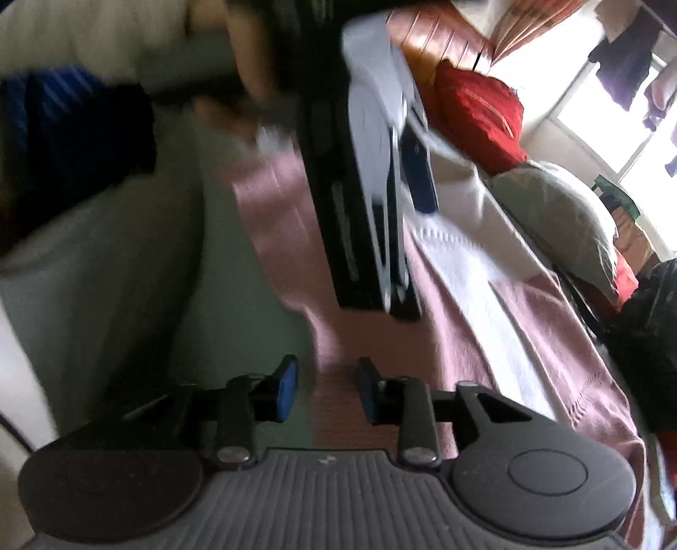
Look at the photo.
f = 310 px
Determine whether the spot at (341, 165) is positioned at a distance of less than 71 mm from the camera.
no
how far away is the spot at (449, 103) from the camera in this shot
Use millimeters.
Looks like 904 mm.
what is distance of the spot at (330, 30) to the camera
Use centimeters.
Roughly 7.7 cm.
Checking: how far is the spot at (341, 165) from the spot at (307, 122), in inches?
Roughly 0.7 in in a straight line.
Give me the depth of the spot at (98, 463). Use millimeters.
The spot at (98, 463) sits about 44 mm away.
